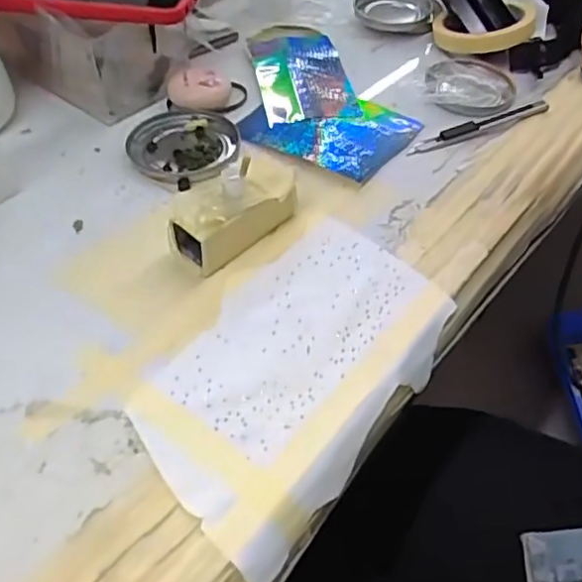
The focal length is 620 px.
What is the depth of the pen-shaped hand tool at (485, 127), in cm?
50.3
